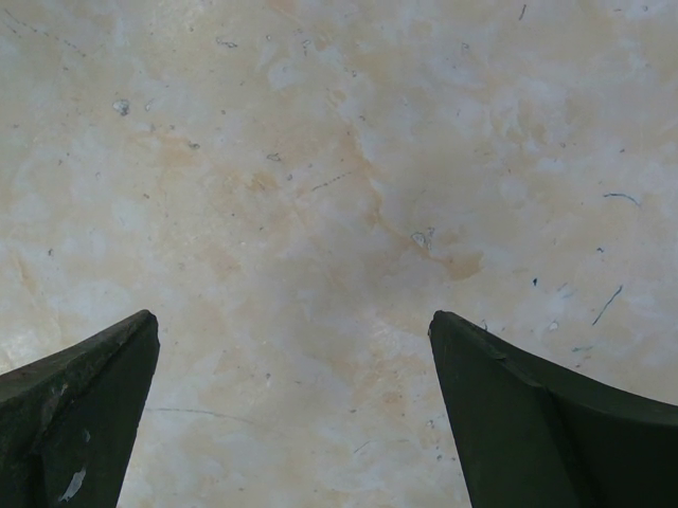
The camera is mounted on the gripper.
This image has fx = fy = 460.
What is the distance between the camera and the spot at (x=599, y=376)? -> 10in.
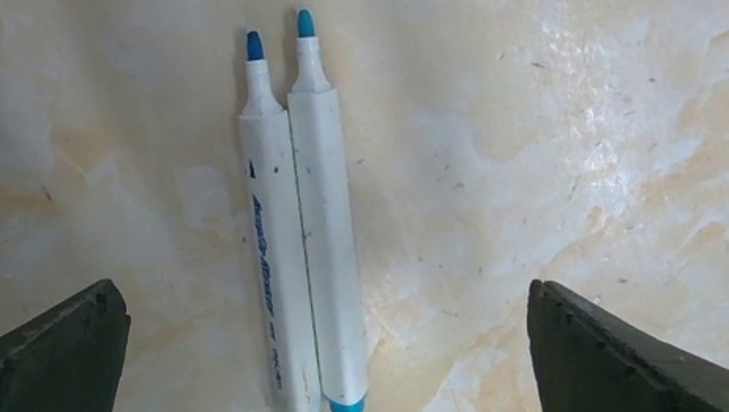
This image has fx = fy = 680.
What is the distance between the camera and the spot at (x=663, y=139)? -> 8in.
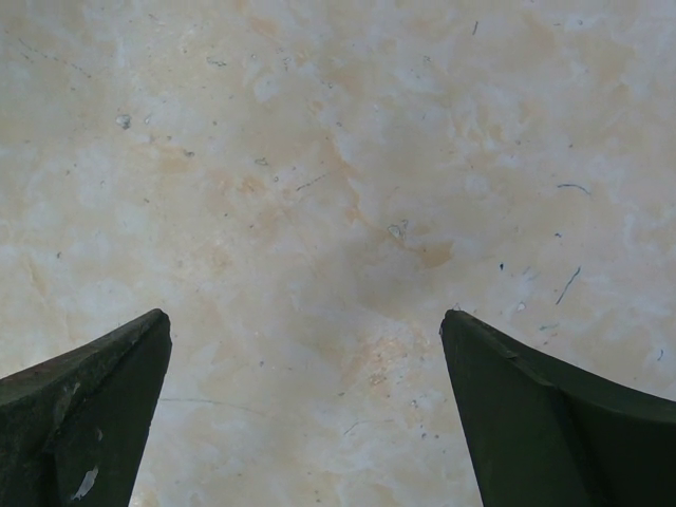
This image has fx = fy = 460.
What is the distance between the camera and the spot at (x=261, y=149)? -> 10in.
